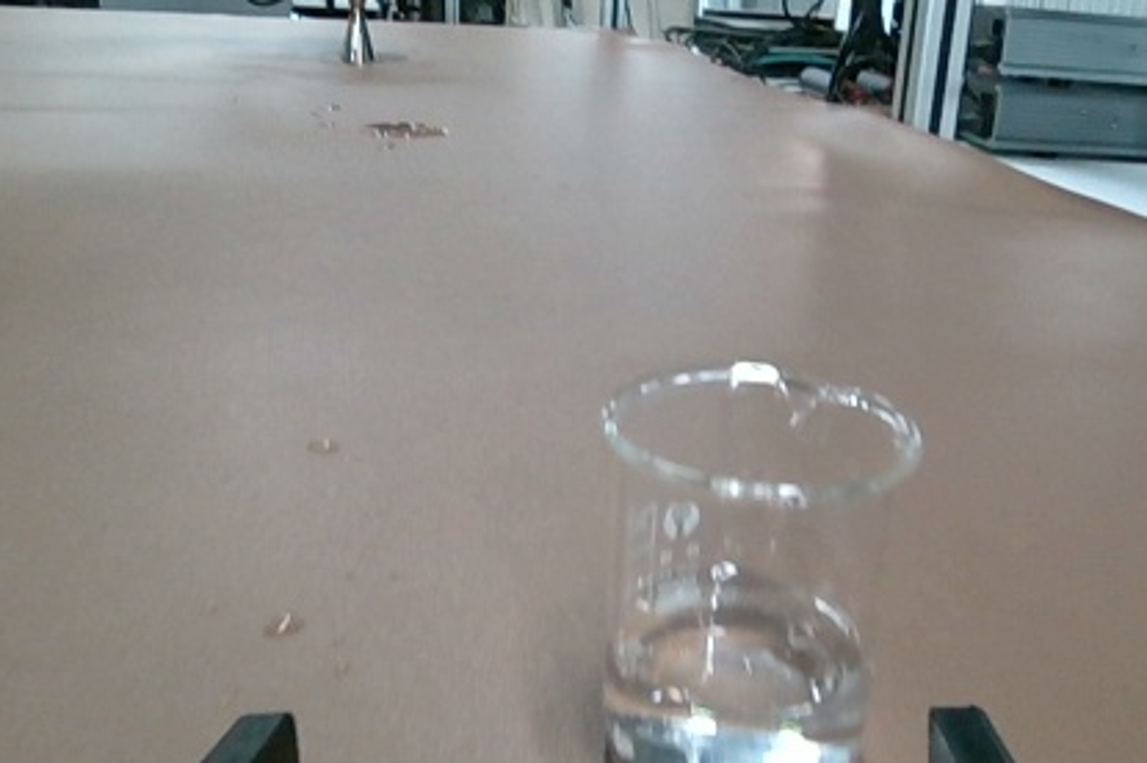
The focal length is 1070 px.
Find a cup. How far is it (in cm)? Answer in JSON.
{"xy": [711, 648], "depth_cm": 19.6}
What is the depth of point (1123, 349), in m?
0.40
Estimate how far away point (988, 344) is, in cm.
39.9
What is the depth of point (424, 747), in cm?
18.0
